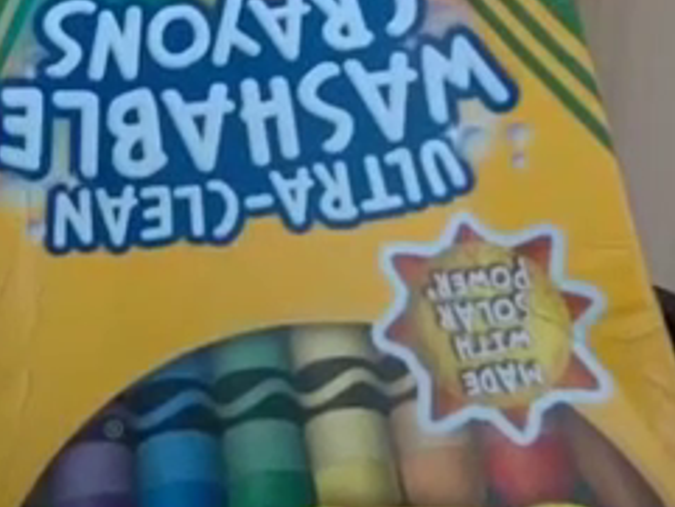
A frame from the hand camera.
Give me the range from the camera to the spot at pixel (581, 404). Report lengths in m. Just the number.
0.088
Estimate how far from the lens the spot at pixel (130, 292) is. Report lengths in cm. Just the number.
8.5
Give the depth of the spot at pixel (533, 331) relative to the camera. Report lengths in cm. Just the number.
8.9
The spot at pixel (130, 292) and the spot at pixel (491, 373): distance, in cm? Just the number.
3.4
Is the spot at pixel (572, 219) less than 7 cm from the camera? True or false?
False
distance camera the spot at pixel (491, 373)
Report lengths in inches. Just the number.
3.5
